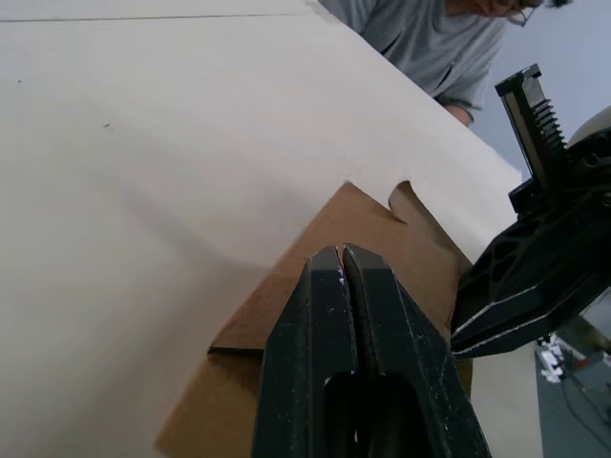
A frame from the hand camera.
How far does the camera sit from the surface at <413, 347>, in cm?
approx. 6 centimetres
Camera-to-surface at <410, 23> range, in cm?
approx. 82 centimetres
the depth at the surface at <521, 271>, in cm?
approx. 12 centimetres
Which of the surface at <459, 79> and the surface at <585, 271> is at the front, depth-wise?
the surface at <585, 271>
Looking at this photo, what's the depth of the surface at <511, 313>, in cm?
approx. 11 centimetres
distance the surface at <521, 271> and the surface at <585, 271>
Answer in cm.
approx. 2 centimetres
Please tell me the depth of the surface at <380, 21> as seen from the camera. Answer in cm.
approx. 83 centimetres
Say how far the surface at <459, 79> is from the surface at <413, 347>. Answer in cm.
approx. 99 centimetres
